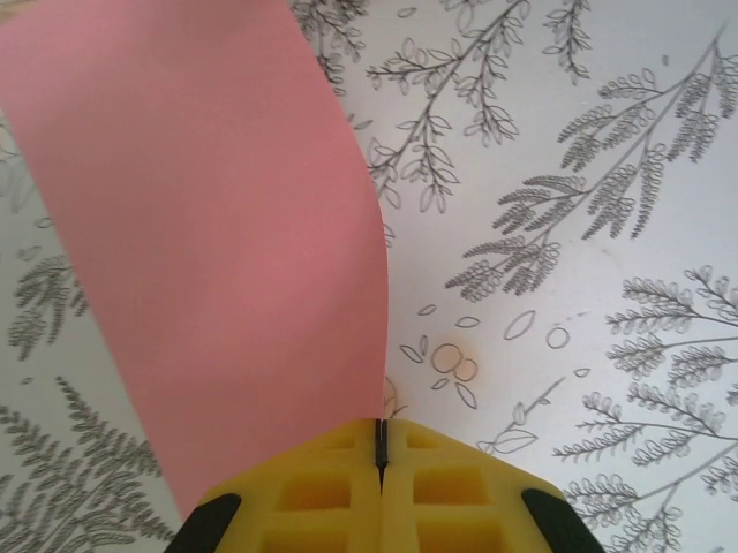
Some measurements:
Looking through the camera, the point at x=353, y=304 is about 13.1 centimeters away.
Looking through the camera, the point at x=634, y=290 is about 12.8 centimeters away.
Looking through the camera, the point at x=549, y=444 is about 12.8 centimeters away.
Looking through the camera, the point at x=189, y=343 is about 13.2 centimeters away.
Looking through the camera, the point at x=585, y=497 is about 12.6 centimeters away.
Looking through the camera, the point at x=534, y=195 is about 13.2 centimeters away.
